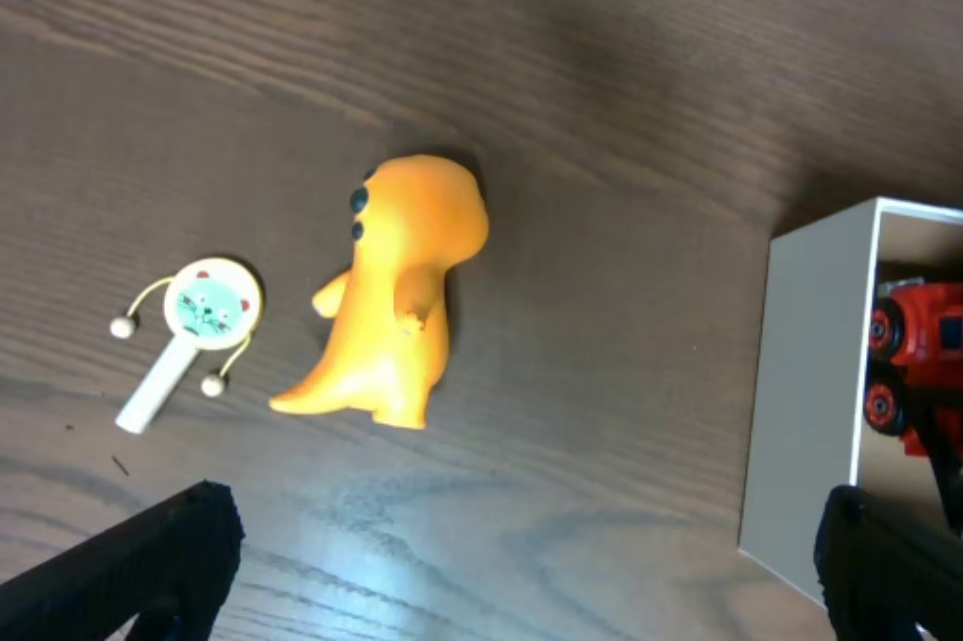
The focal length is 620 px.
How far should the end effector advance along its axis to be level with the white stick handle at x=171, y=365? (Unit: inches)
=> Approx. 8.2 inches
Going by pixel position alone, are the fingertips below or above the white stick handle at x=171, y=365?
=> Below
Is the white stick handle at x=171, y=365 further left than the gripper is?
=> Yes
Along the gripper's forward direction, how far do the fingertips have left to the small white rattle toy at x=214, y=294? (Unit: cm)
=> Approx. 23.2 centimeters
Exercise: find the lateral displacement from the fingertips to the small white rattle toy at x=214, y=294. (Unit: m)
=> 0.167 meters left
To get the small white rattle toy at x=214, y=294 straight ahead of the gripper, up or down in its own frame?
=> Down
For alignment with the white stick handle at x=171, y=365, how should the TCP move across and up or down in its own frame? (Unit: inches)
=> 7.4 inches left; 4.1 inches down
